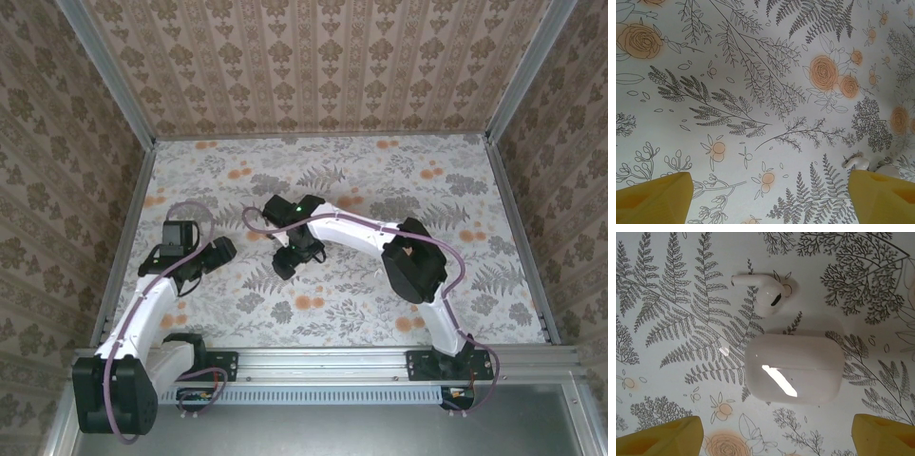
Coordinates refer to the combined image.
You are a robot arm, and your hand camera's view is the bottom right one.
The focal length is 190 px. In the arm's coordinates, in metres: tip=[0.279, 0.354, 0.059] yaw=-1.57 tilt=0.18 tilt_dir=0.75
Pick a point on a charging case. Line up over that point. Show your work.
Charging case: pixel (793, 367)
Spot straight below the gripper: (782, 396)
Error right in the picture ≈ 0.007 m
Error up in the picture ≈ 0.020 m
Picture right, in the arm's axes = (cos(yaw), sin(yaw)) = (cos(-1.57), sin(-1.57)) = (0.001, -1.000)
Picture up, in the arm's axes = (-sin(yaw), cos(yaw)) = (1.000, 0.001)
Move = error right * picture right + error up * picture up = 0.007 * (0.001, -1.000) + 0.020 * (1.000, 0.001) = (0.020, -0.007) m
New position = tip + move = (0.279, 0.354) + (0.020, -0.007) = (0.299, 0.347) m
Length of the move = sqrt(0.020^2 + (-0.007)^2) = 0.021 m
Lined up before the move (within 0.02 m)? 0.021 >= 0.02, so no
